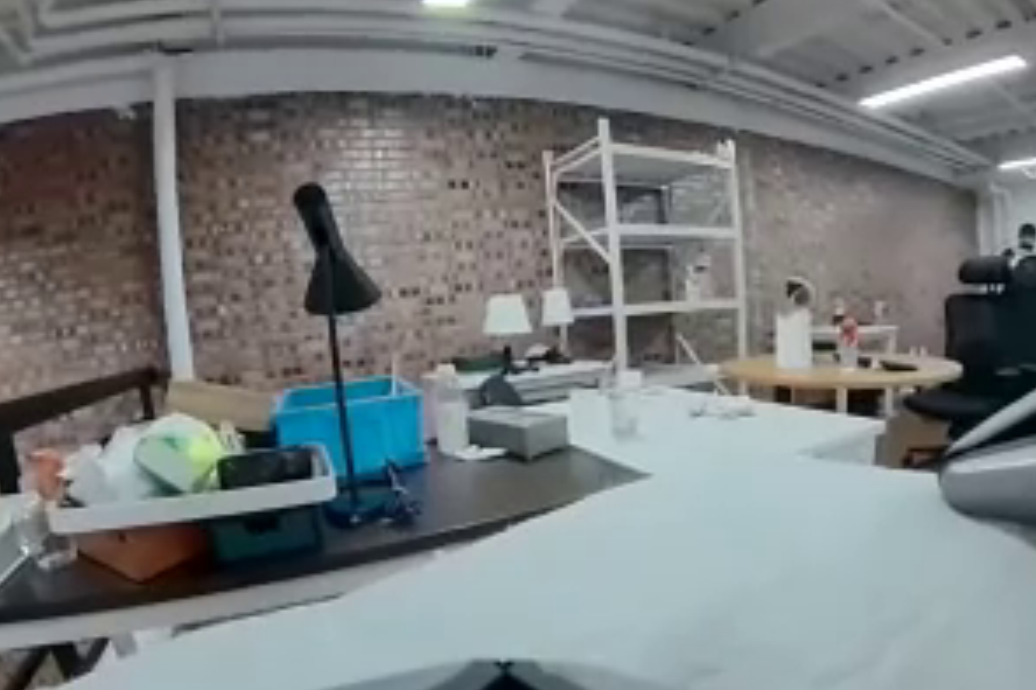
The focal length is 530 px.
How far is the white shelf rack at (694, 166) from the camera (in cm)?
311.1
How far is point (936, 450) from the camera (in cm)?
264.3
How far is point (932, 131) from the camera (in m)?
3.939
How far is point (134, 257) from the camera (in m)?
2.374
